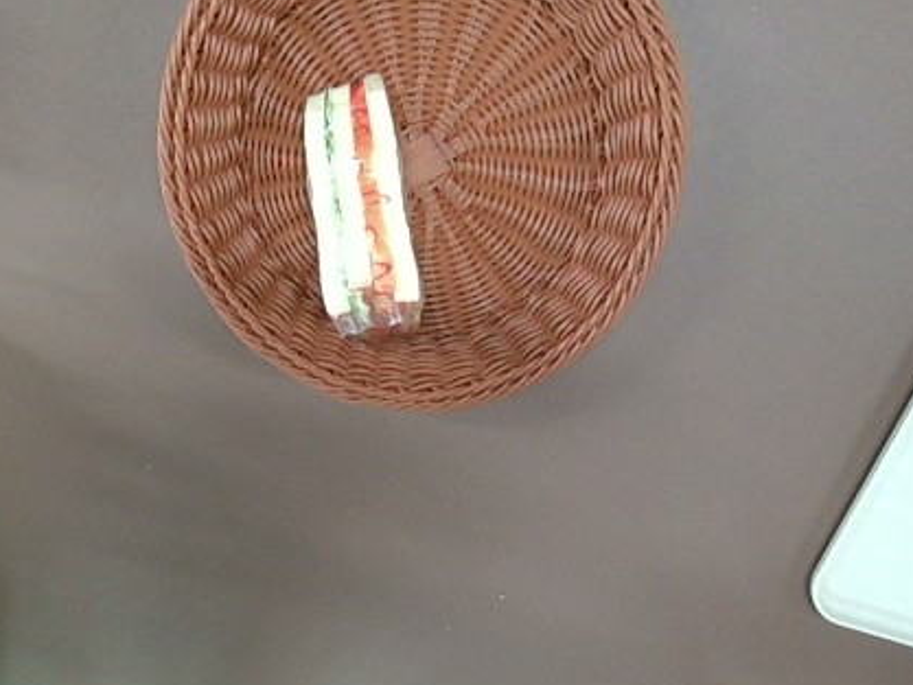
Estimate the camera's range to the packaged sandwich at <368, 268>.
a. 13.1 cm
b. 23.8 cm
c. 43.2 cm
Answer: c. 43.2 cm
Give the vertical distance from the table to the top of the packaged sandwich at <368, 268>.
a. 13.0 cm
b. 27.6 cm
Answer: a. 13.0 cm
